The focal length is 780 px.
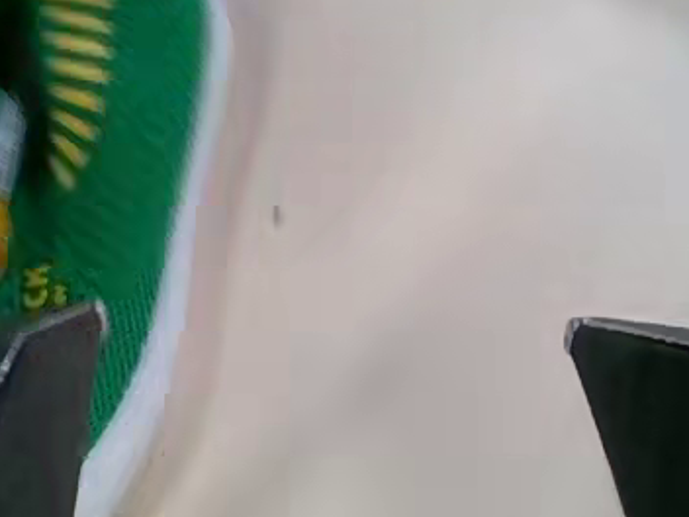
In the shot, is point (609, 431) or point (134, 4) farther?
point (134, 4)

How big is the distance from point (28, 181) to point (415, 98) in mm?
96

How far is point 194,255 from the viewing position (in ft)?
0.59

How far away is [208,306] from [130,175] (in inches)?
1.43

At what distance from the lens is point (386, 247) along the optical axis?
184 mm

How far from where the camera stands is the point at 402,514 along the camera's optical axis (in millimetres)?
160

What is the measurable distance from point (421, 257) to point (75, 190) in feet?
0.27

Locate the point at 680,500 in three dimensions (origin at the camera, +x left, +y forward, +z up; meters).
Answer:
(-0.035, 0.081, -0.025)

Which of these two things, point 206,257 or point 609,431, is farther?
point 206,257

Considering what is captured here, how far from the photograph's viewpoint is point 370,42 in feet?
0.67

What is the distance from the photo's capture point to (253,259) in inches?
7.16

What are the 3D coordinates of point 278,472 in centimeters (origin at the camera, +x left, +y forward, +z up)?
(1.4, 16.5, -4.6)

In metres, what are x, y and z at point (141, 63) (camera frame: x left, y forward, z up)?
(0.049, 0.186, 0.047)

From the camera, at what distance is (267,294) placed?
179 millimetres

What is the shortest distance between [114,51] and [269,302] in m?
0.07

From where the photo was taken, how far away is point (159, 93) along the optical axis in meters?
0.19

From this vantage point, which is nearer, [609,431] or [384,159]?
[609,431]

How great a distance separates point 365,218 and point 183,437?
0.218 feet

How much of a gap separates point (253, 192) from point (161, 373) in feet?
0.16

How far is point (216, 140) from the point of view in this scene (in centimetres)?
19.0

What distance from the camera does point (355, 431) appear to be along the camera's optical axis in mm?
167
